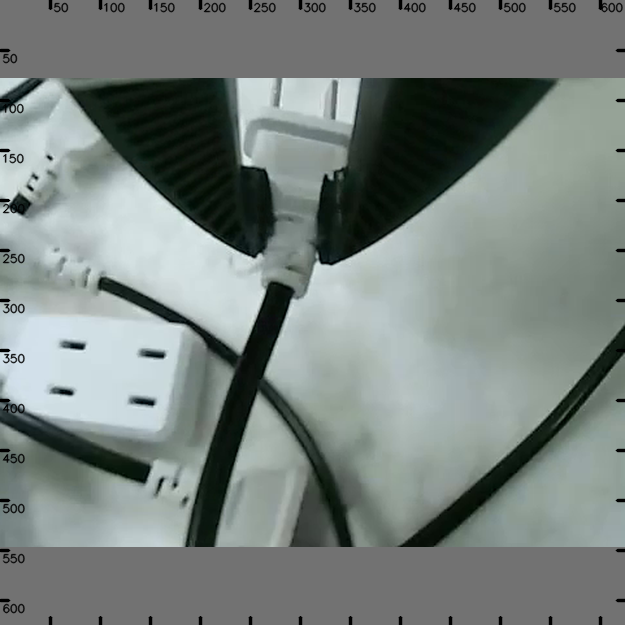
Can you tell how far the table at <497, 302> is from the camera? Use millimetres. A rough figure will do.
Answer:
roughly 174 millimeters
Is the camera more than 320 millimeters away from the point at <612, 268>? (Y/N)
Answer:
N
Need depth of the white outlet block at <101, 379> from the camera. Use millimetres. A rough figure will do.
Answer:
roughly 143 millimeters
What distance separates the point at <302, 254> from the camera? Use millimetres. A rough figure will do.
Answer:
roughly 127 millimeters
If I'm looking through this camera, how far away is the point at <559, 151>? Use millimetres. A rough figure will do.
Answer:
roughly 187 millimeters
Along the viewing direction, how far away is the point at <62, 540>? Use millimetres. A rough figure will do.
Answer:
roughly 151 millimeters
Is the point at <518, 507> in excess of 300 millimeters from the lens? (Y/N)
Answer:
N
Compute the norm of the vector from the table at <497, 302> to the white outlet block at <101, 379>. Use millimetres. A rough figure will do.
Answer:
roughly 112 millimeters
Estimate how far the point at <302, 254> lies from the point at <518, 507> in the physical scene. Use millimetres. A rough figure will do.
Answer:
roughly 91 millimeters
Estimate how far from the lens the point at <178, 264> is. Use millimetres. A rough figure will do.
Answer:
roughly 173 millimeters
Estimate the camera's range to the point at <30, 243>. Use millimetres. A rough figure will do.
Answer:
roughly 159 millimeters
